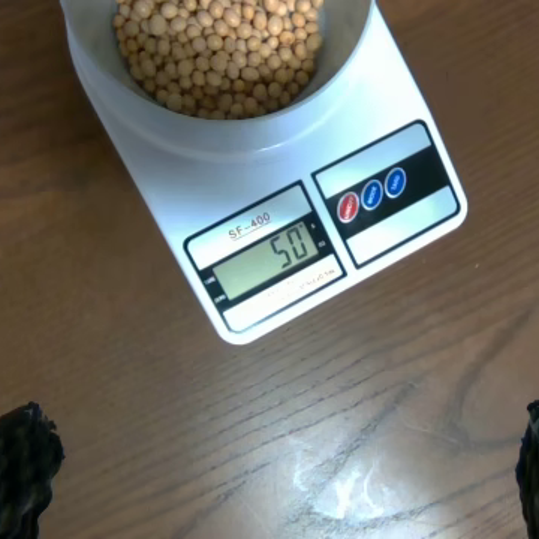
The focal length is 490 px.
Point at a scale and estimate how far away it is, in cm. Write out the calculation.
Pixel: (300, 195)
Opposite edges: (136, 182), (394, 43)
Apparent size = sqrt((394 - 136)^2 + (182 - 43)^2) = 293 px
Actual size ≈ 15.0 cm
Distance from the camera = focal length * actual size / apparent size = 490 * 15.0 / 293 = 25.1 cm
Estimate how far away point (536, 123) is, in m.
0.29
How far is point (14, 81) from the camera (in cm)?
24.8
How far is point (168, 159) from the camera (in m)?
0.23
